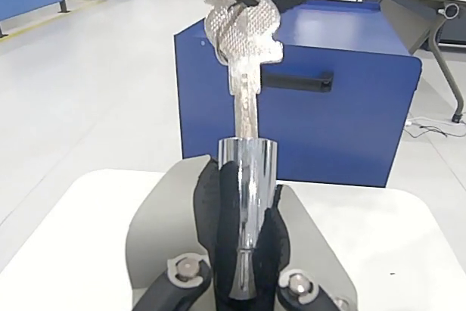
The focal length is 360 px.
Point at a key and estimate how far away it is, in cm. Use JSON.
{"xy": [244, 19], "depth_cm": 11.8}
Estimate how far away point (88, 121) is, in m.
2.17
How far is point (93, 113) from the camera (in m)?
2.26
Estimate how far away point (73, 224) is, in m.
0.53
